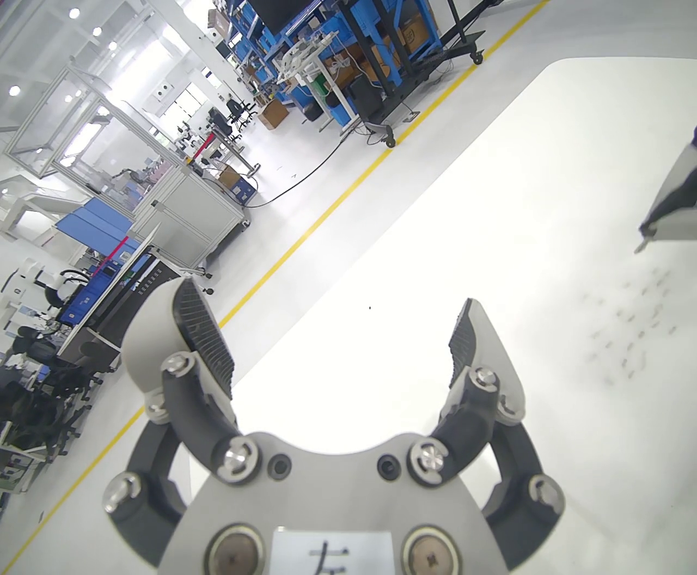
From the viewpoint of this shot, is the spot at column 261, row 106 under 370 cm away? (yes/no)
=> no
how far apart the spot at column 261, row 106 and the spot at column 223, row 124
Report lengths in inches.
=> About 39.7 in, straight-line.
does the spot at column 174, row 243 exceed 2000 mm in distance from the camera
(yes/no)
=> yes
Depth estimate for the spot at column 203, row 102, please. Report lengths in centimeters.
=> Depth: 564.5 cm.
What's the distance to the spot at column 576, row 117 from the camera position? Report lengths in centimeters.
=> 34.6 cm or so.
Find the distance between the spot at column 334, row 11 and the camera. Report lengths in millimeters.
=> Depth: 2744 mm.
